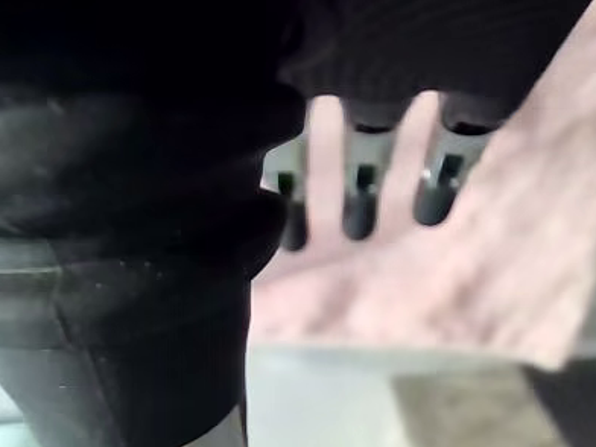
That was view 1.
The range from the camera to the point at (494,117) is 12 cm.
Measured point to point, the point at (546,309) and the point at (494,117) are 33 cm apart.
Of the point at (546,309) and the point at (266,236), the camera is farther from the point at (546,309).
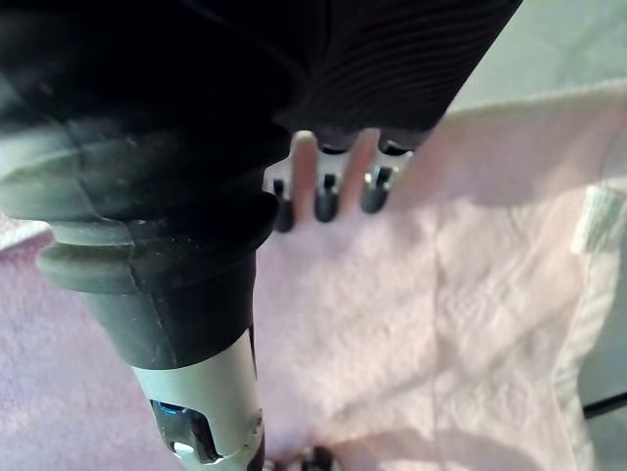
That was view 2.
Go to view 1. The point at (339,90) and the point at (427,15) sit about 3 cm from each other.
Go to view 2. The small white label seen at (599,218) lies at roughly 21 cm from the camera.
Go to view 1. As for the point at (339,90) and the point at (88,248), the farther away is the point at (339,90).
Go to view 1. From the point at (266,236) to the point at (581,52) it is 34 cm.
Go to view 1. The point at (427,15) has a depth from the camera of 7 cm.
